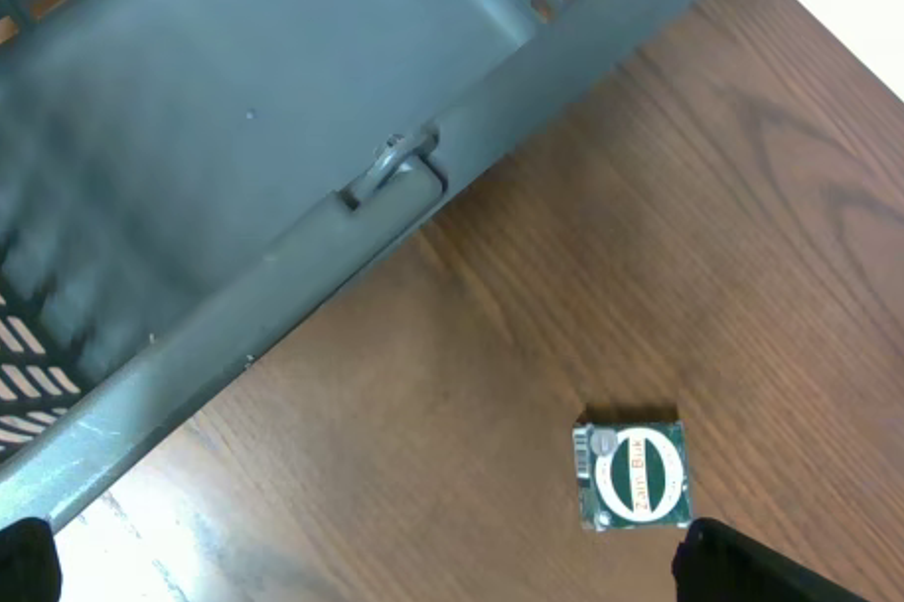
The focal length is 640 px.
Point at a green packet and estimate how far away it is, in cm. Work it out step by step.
Location: (630, 456)
Endpoints: (576, 478), (686, 472)
Span in the image = √((686 - 576)² + (478 - 472)²) = 110 px
True span ≈ 6.7 cm
Depth = focal length · true span / span in the image = 640 · 6.7 / 110 = 39.0 cm
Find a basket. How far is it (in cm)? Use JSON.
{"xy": [74, 170], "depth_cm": 39.5}
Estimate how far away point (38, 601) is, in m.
0.094
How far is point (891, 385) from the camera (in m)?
0.435
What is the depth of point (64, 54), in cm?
40.5
